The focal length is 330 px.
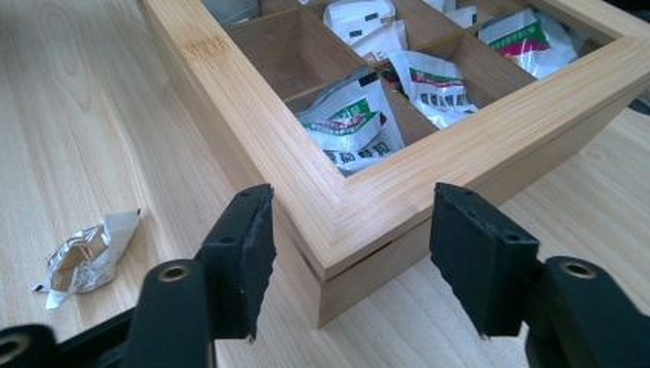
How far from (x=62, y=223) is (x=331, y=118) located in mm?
175

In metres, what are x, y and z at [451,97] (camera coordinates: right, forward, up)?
(0.073, 0.191, 0.050)

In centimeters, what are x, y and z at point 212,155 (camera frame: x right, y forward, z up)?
(-7.7, 23.1, 2.0)

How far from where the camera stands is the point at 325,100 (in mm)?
158

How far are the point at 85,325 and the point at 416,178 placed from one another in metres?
0.18

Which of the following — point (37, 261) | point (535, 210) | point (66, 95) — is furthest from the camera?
point (66, 95)

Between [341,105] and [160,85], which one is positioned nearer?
[341,105]

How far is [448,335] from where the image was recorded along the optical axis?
172 mm

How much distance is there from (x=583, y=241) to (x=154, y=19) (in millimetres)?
284

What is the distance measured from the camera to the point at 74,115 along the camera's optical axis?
0.25 metres

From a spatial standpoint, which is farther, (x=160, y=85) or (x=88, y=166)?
(x=160, y=85)

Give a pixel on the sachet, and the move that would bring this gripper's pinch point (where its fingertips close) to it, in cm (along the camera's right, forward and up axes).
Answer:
[85, 256], offset (-12.6, 5.0, -2.9)

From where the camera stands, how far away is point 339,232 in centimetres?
10.8

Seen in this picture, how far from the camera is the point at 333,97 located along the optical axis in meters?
0.16

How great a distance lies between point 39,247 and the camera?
0.623 feet

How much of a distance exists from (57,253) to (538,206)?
0.910 feet

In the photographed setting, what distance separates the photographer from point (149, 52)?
0.961ft

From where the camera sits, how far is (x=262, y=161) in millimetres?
119
